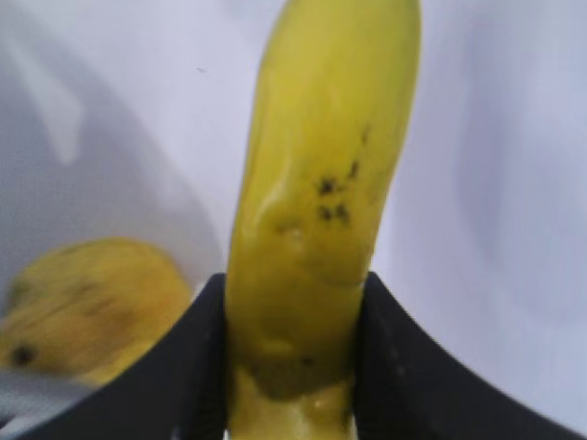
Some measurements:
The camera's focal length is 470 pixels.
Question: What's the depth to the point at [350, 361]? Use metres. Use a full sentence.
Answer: From the viewpoint of this photo, the point at [350, 361] is 0.104 m away.

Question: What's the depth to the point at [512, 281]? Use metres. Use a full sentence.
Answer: From the viewpoint of this photo, the point at [512, 281] is 0.221 m away.

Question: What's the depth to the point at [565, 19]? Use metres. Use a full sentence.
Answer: From the viewpoint of this photo, the point at [565, 19] is 0.194 m away.

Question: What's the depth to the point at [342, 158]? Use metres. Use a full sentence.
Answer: From the viewpoint of this photo, the point at [342, 158] is 0.086 m away.

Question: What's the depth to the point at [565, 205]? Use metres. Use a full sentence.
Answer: From the viewpoint of this photo, the point at [565, 205] is 0.210 m away.

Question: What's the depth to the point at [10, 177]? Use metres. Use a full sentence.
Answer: From the viewpoint of this photo, the point at [10, 177] is 0.249 m away.

